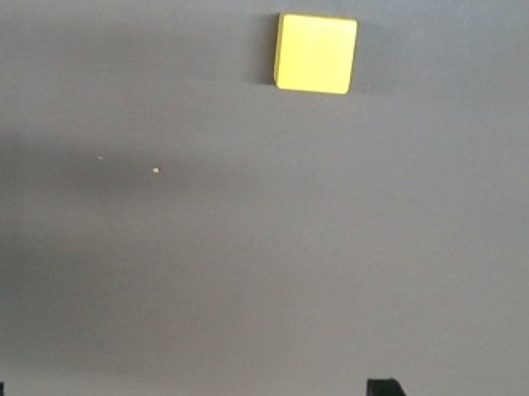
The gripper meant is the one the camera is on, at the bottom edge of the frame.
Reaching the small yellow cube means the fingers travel 7.0 cm right, 11.4 cm up and 25.5 cm forward.
